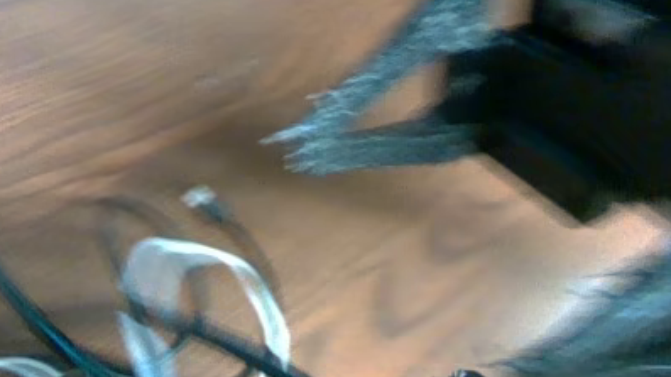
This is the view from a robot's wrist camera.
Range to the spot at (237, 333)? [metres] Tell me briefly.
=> Looks like 0.361 m.
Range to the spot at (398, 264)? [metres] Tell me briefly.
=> Looks like 0.452 m.
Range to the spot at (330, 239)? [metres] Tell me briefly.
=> Looks like 0.438 m.
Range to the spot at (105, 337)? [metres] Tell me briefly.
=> Looks like 0.323 m.
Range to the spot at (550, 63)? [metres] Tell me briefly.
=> Looks like 0.180 m.
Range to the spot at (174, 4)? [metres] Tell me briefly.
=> Looks like 0.523 m.
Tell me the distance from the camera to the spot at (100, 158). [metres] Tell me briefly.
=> 0.393 m or so.
